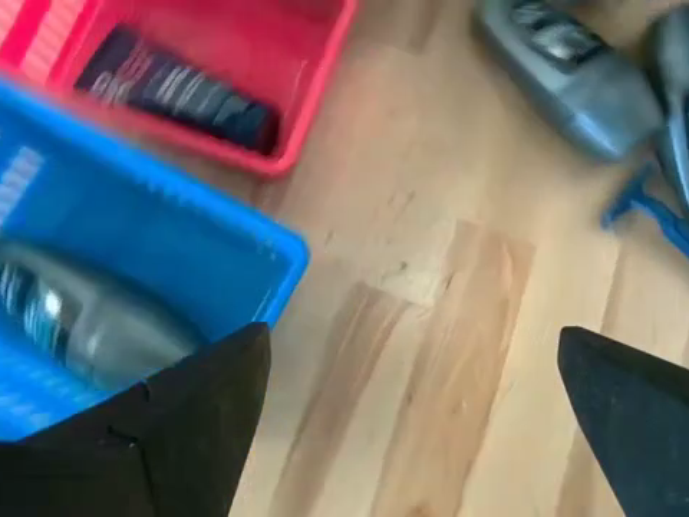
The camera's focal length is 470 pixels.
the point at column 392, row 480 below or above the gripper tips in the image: Below.
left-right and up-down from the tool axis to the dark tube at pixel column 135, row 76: Left: 0.124 meters, up: 0.064 meters.
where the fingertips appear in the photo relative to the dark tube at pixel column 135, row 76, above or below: Below.
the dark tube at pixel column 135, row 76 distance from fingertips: 0.196 meters.
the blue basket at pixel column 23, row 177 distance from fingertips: 0.214 meters.
